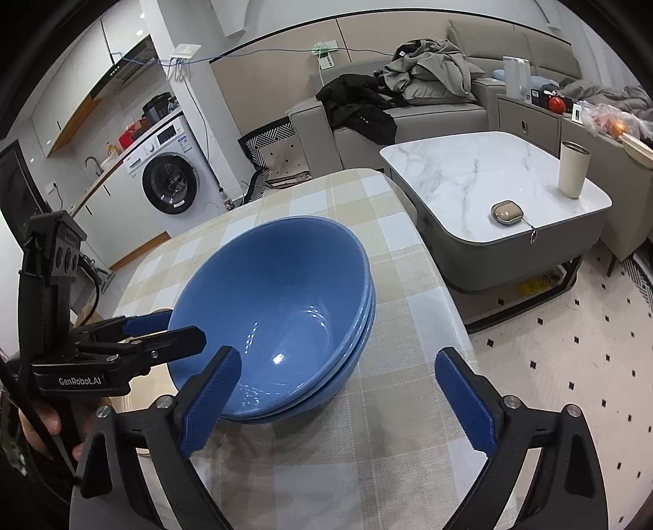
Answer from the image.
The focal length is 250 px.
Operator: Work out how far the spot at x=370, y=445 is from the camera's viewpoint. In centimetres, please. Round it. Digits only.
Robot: 18
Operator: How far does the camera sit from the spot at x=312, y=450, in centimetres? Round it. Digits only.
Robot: 19
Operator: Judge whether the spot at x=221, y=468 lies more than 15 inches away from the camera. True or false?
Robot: false
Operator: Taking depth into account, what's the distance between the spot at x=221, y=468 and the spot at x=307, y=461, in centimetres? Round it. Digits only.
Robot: 10
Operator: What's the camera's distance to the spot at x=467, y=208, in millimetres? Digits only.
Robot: 502
